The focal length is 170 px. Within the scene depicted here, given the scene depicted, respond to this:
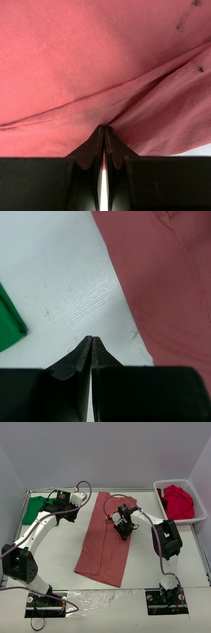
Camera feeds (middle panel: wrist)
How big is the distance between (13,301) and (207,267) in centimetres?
34.7

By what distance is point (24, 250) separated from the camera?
0.999 feet

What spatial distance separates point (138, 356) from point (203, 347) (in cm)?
11.3

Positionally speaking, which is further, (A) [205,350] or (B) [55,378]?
(A) [205,350]

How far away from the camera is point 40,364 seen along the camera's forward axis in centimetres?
33.4

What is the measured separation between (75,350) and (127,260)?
0.23 m

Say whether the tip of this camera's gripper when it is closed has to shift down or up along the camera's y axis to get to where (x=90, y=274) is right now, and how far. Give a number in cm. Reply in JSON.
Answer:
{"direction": "up", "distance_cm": 9.2}

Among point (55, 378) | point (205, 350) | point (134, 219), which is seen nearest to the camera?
point (55, 378)

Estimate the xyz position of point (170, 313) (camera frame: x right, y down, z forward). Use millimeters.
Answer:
(112, -6, 300)

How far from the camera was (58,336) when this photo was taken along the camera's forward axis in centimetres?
32.3

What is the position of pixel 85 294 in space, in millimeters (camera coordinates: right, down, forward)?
(-35, -40, 308)

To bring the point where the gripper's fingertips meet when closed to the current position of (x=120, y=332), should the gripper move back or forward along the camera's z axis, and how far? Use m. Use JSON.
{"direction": "forward", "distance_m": 0.165}

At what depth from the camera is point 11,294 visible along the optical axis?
31.8 cm

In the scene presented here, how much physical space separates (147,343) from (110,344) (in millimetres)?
67

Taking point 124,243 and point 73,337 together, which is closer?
point 124,243

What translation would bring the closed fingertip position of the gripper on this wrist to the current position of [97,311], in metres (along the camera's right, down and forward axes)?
(-0.003, -0.028, 0.162)

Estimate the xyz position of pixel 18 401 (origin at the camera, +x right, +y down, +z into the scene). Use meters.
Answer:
(-0.016, 0.015, 0.030)

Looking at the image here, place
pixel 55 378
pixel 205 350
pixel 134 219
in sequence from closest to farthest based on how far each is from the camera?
pixel 55 378
pixel 134 219
pixel 205 350

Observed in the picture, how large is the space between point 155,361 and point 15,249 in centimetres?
32.8

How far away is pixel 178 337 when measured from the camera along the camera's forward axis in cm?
30.5

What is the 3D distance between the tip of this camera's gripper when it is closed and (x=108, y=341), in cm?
17.2

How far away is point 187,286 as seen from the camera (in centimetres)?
29.2

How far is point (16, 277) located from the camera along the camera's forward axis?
1.024ft

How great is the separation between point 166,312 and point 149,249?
0.359 feet

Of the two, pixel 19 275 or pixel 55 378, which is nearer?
pixel 55 378

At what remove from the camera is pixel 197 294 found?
0.29 m

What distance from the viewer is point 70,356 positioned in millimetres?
95
